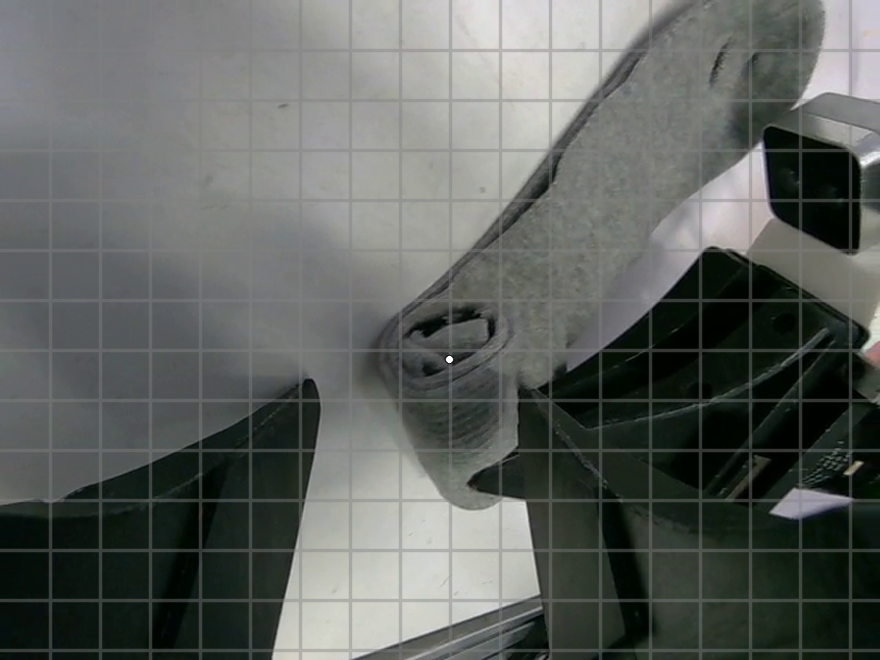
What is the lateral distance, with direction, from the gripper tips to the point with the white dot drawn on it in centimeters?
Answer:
right 0.9
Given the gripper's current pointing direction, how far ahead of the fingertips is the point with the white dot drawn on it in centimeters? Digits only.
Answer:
1.6
